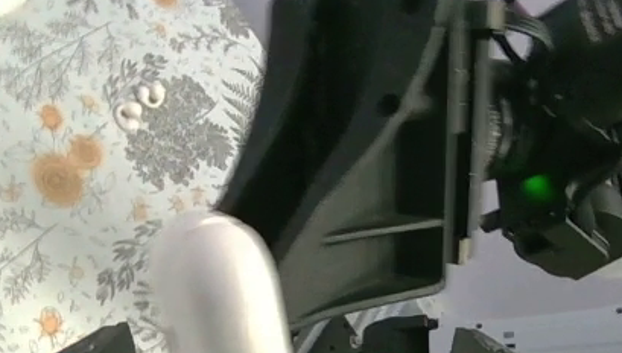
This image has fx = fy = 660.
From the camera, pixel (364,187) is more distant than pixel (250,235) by 1.7 in.
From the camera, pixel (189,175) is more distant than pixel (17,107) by 4.6 in.
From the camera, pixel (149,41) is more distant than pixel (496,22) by 17.8 in.
